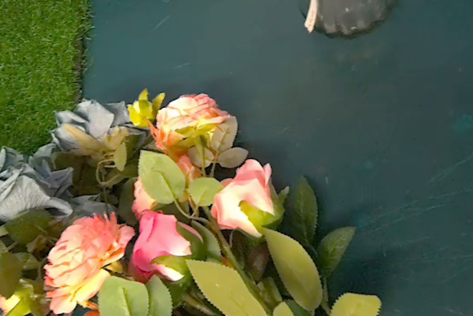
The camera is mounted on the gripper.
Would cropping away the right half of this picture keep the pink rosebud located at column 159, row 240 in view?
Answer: Yes
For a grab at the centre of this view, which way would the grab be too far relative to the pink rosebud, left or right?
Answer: Right
